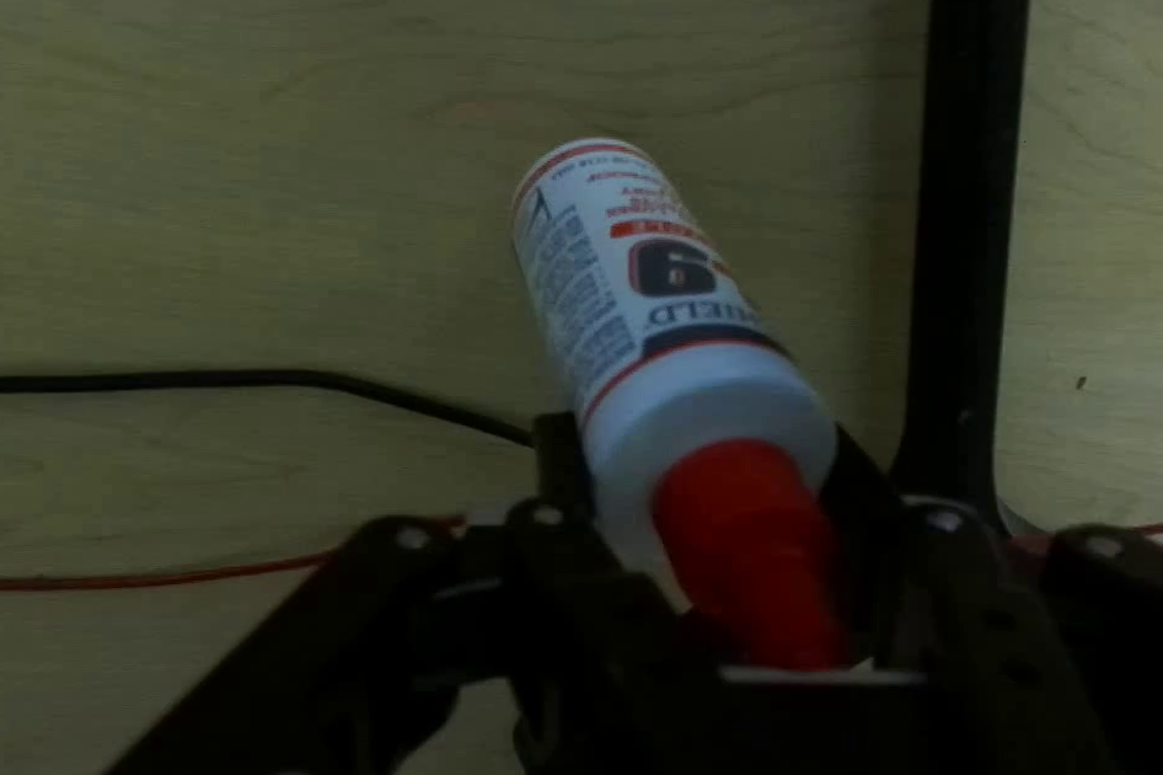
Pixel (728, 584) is 5.3 inches above the table.
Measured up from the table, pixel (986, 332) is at 0.6 inches.
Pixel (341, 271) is 0.0 inches above the table.
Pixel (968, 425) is 0.7 inches above the table.
